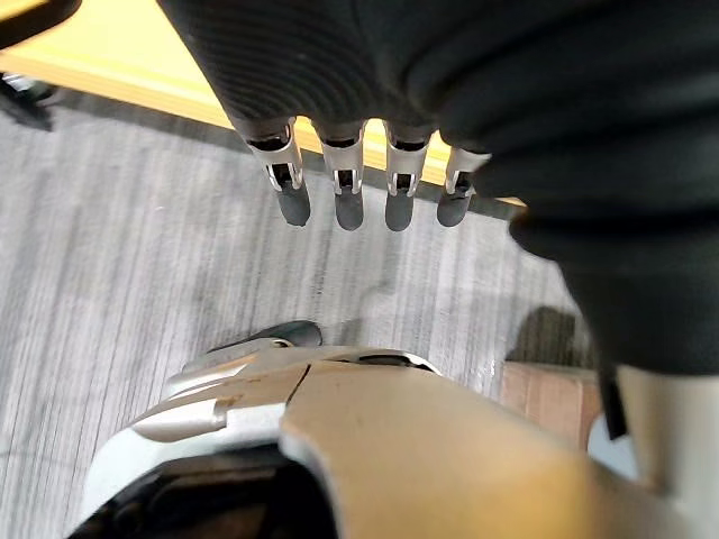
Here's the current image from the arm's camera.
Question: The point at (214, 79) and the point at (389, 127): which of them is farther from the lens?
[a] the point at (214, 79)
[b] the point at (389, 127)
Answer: [b] the point at (389, 127)

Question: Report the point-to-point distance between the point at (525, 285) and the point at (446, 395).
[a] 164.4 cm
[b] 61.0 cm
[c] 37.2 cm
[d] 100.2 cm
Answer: [b] 61.0 cm

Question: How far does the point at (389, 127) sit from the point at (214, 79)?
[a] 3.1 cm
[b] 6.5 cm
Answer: [b] 6.5 cm

